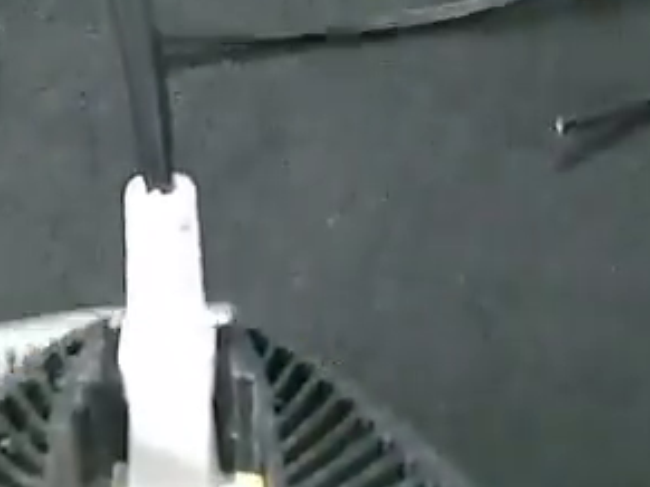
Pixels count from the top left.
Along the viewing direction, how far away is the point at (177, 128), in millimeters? Roughly 300 millimeters from the viewpoint.
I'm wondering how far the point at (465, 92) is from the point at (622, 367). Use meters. roughly 0.089 meters
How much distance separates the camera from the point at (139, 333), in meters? Its depth is about 0.118 meters.
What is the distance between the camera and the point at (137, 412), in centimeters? Depth: 11.8 centimeters.
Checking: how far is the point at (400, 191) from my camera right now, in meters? The camera is 0.291 meters from the point at (400, 191).
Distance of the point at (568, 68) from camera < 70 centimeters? Yes.
